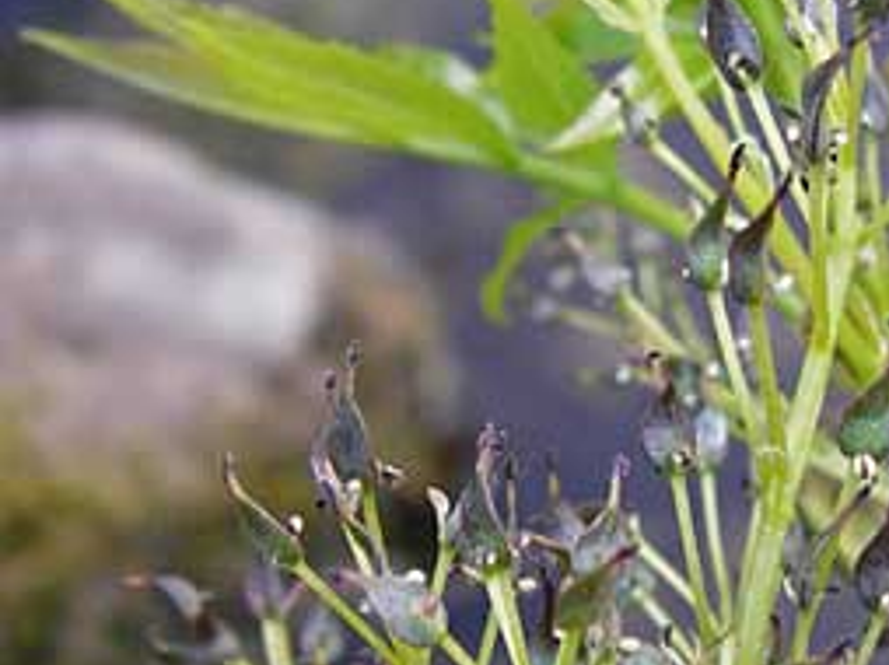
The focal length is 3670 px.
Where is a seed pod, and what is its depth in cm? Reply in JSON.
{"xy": [341, 439], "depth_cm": 19.4}
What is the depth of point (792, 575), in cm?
19.7
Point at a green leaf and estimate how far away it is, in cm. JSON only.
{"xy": [295, 78], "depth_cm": 25.7}
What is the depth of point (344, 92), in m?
0.260
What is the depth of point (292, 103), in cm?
26.0
